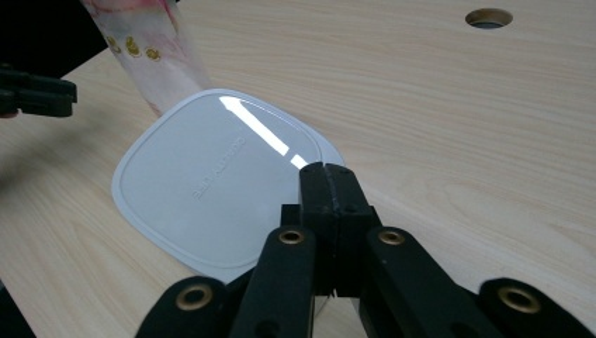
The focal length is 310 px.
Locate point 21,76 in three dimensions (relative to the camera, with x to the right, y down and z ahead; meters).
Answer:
(-0.278, -0.092, 0.306)

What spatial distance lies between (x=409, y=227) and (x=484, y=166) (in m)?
0.082

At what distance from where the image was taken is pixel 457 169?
9.61 inches

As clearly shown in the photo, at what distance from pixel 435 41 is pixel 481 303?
0.368 meters

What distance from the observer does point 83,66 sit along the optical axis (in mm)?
502

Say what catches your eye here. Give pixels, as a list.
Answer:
- white rounded-square lid (211, 183)

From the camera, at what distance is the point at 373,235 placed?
0.073 m

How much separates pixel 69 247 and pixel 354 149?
27.2 cm

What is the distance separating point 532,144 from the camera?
0.804 ft

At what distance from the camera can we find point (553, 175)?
22.5 centimetres

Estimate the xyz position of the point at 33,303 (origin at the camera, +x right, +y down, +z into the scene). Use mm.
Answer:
(-213, 109, 245)

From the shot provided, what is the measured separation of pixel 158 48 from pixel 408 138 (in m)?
0.214

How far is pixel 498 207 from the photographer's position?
21.9 centimetres

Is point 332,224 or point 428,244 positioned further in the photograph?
point 428,244

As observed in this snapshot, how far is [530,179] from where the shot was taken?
0.227 metres

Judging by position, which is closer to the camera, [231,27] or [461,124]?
[461,124]

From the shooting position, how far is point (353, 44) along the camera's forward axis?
38.5cm
